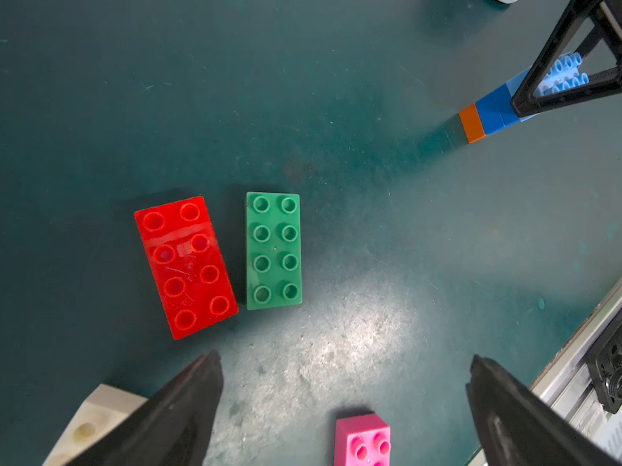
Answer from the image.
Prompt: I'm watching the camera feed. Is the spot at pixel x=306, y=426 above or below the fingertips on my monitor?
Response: The spot at pixel x=306, y=426 appears below the fingertips in the picture.

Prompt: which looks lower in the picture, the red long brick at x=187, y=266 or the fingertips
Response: The fingertips are lower in the picture.

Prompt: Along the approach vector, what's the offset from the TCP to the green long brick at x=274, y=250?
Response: The approach depth from the fingertips to the green long brick at x=274, y=250 is about 6.8 centimeters.

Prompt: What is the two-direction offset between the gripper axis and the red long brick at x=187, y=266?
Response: Lining up the fingers on the red long brick at x=187, y=266 means moving them 8.3 centimeters left and 0.9 centimeters up.

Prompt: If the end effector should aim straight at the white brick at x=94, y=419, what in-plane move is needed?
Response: The alignment correction needed for the white brick at x=94, y=419 in the gripper's frame is 10.9 centimeters left and 3.3 centimeters down.

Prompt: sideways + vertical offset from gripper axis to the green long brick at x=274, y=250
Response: The in-plane displacement between the gripper axis and the green long brick at x=274, y=250 amounts to 4.2 centimeters left and 0.8 centimeters up.

